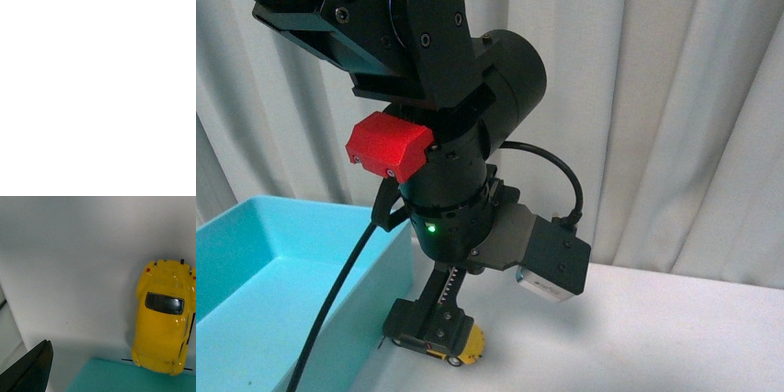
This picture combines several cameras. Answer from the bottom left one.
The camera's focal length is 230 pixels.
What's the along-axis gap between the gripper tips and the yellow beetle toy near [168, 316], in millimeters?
48 mm.
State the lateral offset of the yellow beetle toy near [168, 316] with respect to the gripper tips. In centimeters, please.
Right by 2.2 cm.
